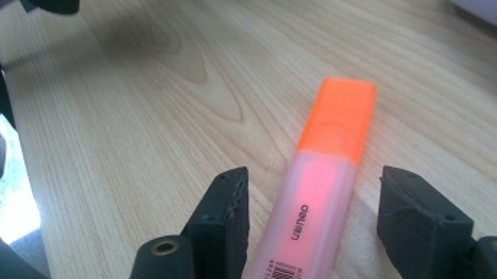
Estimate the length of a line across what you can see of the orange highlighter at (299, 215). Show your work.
True size ≈ 2.3 cm
Edge pixels: (274, 208), (341, 228)
Apparent size = √((341 − 274)² + (228 − 208)²) = 70 px
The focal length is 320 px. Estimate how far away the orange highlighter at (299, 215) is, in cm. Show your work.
Depth = focal length × true size ÷ apparent size = 320 × 2.3 ÷ 70 = 10.5 cm
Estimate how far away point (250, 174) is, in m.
0.133
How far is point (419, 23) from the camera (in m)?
0.169
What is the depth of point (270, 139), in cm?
14.2
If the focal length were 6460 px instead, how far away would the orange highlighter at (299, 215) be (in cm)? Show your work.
Depth = focal length × true size ÷ apparent size = 6460 × 2.3 ÷ 70 = 212.3 cm
